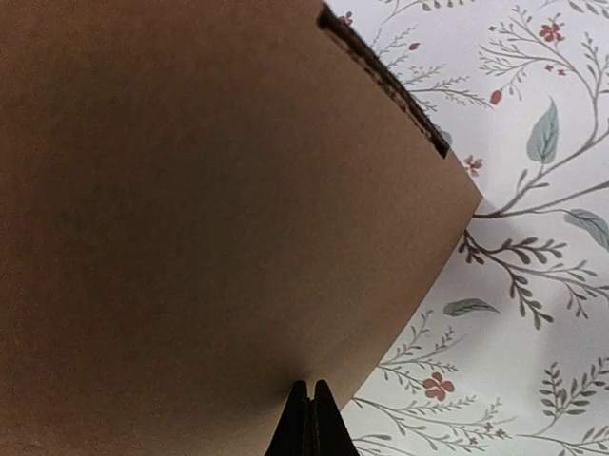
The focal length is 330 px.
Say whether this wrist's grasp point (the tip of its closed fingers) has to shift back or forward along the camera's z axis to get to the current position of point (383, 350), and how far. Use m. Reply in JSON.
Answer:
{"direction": "forward", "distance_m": 0.047}

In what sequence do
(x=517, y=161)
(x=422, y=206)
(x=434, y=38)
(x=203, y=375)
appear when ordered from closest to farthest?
1. (x=203, y=375)
2. (x=422, y=206)
3. (x=517, y=161)
4. (x=434, y=38)

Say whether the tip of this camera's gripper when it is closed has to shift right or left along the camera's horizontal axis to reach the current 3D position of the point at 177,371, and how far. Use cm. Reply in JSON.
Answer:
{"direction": "left", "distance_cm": 2.7}

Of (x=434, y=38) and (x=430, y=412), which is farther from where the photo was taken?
(x=434, y=38)

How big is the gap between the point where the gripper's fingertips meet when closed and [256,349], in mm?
36

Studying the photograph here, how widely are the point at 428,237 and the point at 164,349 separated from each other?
0.288 feet

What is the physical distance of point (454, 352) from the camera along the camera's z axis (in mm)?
125

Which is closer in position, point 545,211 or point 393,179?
point 393,179

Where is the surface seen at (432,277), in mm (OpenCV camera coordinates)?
(55, 22, 132)

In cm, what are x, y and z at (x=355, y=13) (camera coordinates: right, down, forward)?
(3.6, -15.3, 19.7)

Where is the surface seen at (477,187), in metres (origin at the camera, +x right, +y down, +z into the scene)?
(0.071, -0.016, 0.121)

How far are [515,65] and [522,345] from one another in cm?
13.1

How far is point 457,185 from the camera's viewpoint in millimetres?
102

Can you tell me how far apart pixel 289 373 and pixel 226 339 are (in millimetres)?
34

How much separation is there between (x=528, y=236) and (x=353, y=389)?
0.108 metres

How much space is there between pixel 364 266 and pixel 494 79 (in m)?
0.123

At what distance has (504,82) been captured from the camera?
0.127 metres

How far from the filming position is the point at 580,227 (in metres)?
0.099

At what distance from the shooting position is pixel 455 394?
0.120 meters

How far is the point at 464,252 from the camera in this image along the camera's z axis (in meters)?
0.131

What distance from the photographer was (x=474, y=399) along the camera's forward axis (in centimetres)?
11.4

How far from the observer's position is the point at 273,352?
7.5 cm

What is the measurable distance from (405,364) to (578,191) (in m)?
0.110

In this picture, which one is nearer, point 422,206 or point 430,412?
point 422,206

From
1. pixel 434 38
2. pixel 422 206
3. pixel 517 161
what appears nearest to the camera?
pixel 422 206

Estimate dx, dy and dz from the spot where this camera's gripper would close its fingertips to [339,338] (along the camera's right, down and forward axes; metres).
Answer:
(0.009, -0.017, 0.005)

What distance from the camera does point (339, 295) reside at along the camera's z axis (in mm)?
83
